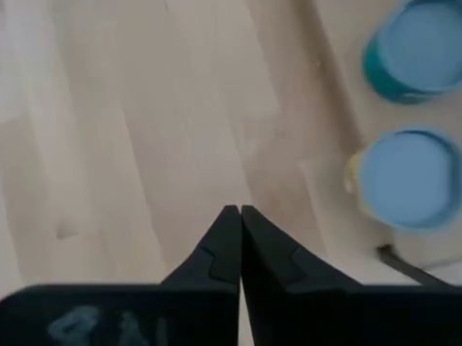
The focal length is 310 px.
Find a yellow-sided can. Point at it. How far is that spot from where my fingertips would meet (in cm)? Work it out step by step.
Where the fingertips would meet: at (239, 224), depth ≈ 10.9 cm
Yellow-sided can: at (413, 178), depth ≈ 20.0 cm
Forward = object depth − fingertip depth = 20.0 − 10.9 = 9.1 cm
Right of the fingertips ≈ 12.2 cm
Down from the fingertips ≈ -1.4 cm
Distance = √(forward² + right² + down²) = √(9.1² + 12.2² + (-1.4)²) = 15.3 cm
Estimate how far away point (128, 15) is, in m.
0.318
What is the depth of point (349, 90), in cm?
24.0
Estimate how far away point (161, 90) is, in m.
0.306
